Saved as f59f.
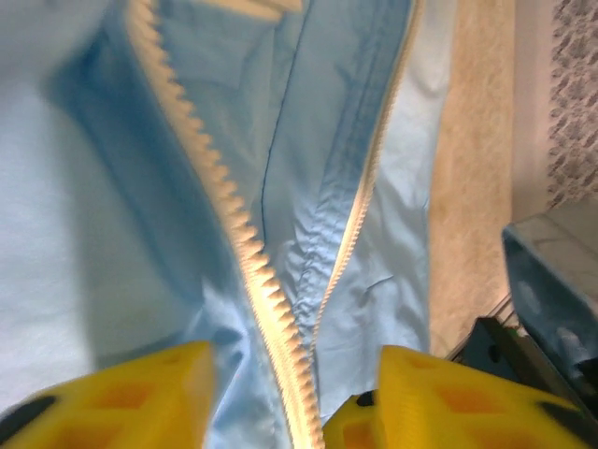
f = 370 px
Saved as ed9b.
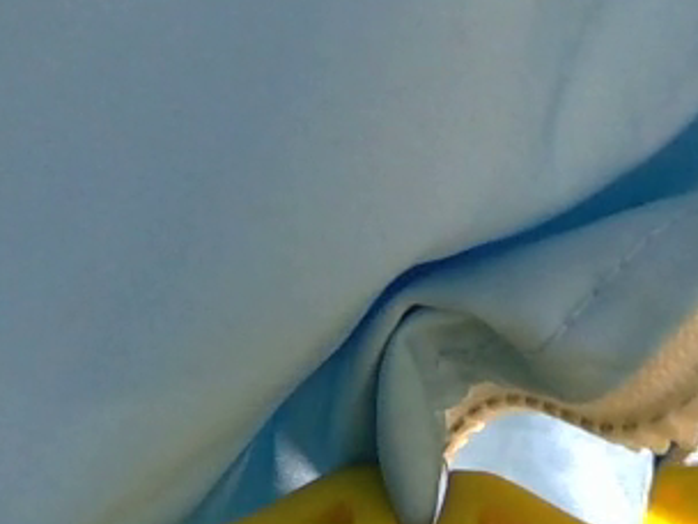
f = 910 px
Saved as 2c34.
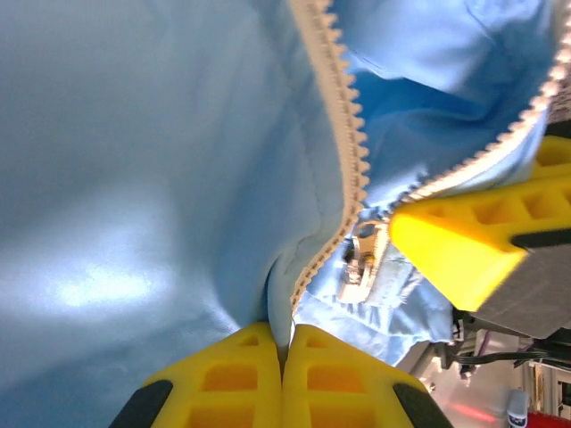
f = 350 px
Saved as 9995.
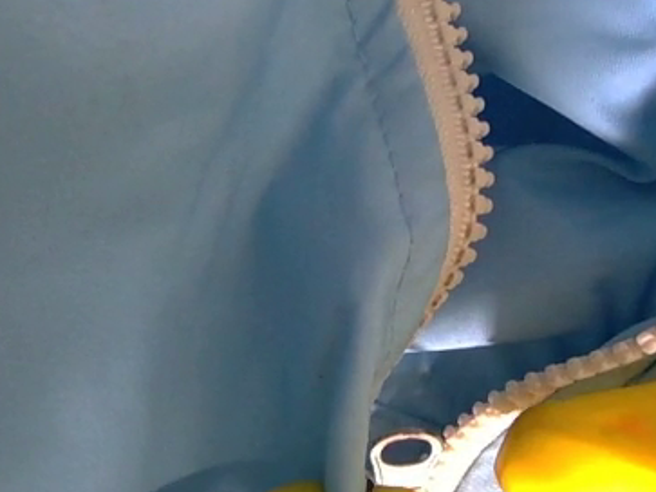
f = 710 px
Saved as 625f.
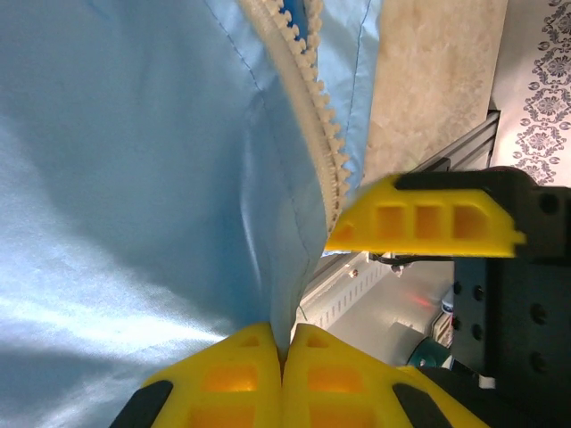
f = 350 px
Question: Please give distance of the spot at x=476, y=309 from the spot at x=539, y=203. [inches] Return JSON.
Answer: {"estimate_in": 2.2}

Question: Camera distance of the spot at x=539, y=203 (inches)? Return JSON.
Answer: {"estimate_in": 4.1}

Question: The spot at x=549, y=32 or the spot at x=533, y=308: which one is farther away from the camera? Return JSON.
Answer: {"estimate": "spot at x=549, y=32"}

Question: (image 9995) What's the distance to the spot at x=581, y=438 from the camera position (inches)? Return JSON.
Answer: {"estimate_in": 3.5}

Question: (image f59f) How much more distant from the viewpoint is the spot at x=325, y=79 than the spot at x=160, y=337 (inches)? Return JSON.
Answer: {"estimate_in": 2.1}

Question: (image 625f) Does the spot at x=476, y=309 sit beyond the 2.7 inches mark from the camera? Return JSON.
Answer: {"estimate": true}

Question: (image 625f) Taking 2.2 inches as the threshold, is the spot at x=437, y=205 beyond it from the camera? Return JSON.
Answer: {"estimate": true}

